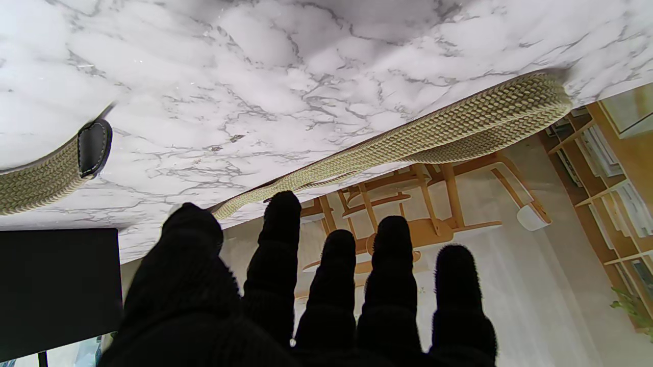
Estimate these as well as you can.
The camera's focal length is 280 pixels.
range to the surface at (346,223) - 0.639 m
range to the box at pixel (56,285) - 0.345 m
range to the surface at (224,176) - 0.313 m
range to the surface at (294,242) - 0.133 m
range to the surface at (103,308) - 0.376 m
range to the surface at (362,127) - 0.269 m
